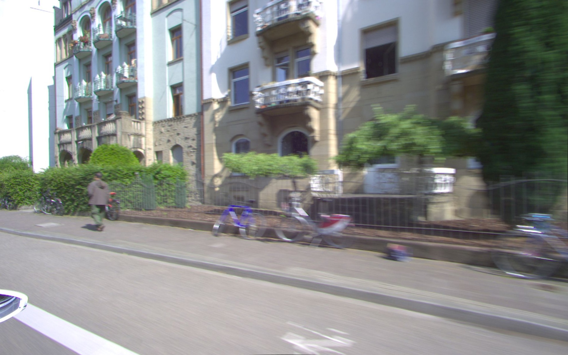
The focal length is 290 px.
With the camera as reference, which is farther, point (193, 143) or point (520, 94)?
point (193, 143)

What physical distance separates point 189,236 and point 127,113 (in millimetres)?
13942

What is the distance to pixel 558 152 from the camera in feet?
14.9

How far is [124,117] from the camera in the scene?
1794cm

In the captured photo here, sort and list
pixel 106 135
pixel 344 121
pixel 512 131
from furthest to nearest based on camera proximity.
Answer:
pixel 106 135 > pixel 344 121 > pixel 512 131

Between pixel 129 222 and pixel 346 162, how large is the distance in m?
7.98

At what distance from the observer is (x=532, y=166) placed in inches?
187

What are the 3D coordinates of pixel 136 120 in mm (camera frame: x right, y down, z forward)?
(-10376, -4239, 20402)

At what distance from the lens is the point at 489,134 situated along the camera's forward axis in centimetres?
520

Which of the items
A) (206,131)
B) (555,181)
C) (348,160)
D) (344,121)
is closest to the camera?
(555,181)

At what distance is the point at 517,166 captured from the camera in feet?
15.9

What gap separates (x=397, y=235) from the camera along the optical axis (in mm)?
5974

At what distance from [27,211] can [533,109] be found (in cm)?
2052

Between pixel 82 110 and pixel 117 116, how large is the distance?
904cm

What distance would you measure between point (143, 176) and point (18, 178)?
9.89 metres

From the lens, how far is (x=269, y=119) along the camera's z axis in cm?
1381

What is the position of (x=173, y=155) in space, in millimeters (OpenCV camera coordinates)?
(-7137, -1703, 18670)

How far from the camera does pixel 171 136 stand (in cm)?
1851

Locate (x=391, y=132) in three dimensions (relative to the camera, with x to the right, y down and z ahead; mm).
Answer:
(2373, -1070, 6441)

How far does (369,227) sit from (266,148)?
8.23 m

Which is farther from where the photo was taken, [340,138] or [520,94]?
[340,138]

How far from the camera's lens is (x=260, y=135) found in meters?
14.3

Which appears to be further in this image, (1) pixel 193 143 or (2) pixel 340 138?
(1) pixel 193 143
